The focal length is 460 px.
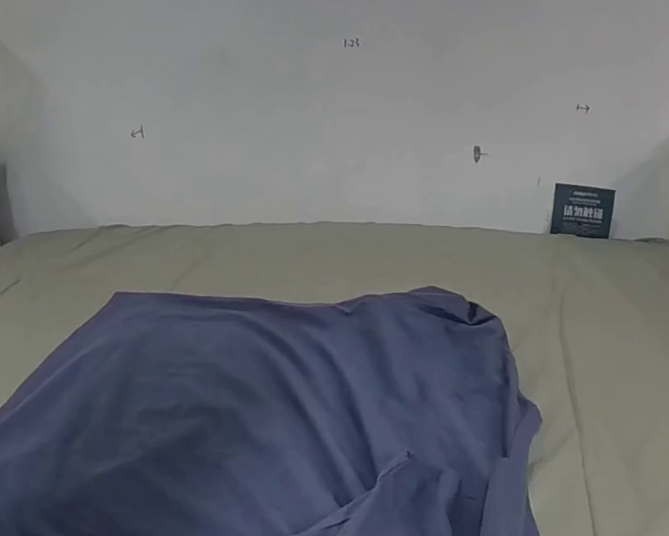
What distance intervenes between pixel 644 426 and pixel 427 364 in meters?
0.252

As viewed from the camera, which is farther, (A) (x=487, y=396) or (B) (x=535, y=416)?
(A) (x=487, y=396)

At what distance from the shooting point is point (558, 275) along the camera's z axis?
2.557 feet

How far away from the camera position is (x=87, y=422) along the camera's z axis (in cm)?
46.0

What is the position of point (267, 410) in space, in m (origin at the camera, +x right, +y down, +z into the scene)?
(-0.073, 0.143, 0.466)

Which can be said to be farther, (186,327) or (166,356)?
(186,327)

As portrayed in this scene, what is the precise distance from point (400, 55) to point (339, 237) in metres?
0.505

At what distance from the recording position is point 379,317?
57.1 centimetres

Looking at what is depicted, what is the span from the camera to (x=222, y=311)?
68.1cm

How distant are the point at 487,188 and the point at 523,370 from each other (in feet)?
2.584

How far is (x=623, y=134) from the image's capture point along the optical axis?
3.478 feet

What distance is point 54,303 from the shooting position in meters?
0.799

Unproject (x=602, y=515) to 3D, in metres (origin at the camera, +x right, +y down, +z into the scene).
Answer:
(0.216, 0.202, 0.298)

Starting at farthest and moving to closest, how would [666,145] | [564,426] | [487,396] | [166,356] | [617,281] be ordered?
[666,145] > [617,281] > [166,356] > [487,396] > [564,426]

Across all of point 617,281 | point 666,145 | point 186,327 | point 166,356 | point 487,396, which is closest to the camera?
point 487,396

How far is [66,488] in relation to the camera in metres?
0.370

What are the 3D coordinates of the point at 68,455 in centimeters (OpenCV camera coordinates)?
(-28.4, 17.2, 41.1)

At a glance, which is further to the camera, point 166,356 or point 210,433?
point 166,356

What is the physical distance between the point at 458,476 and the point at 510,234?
0.857 m

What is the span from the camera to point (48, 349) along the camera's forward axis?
63.1 cm

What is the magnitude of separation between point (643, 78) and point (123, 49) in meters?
1.460

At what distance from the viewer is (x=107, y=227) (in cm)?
130.5

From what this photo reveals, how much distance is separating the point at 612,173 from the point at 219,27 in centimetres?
114.3
